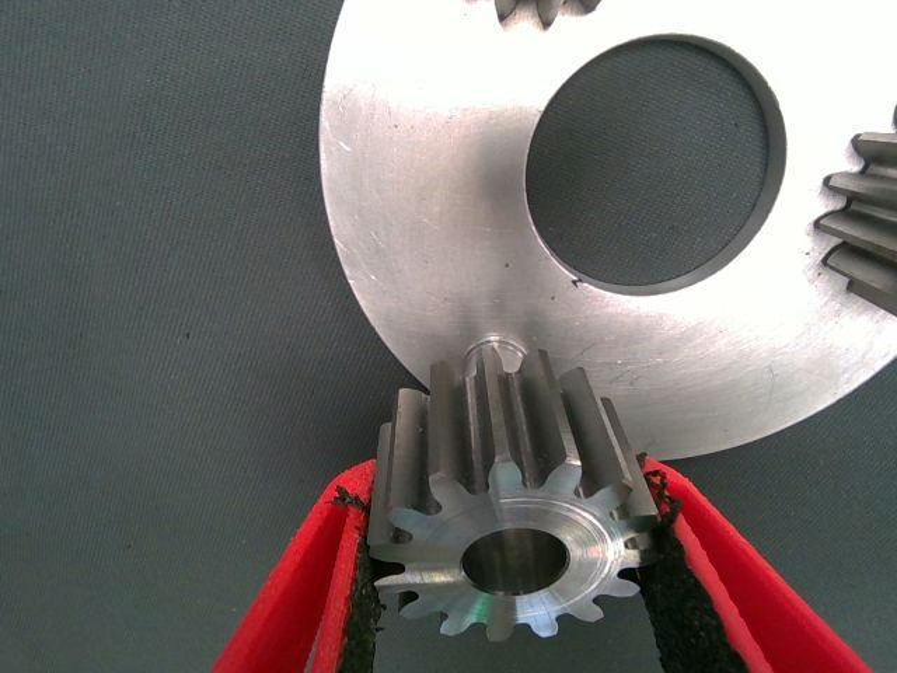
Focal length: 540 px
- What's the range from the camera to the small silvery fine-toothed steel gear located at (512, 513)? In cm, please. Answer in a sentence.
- Measured from the camera, the small silvery fine-toothed steel gear located at (512, 513) is 7.4 cm away.
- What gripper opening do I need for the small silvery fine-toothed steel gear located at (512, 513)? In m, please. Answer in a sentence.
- The estimated width of the small silvery fine-toothed steel gear located at (512, 513) is 0.042 m.
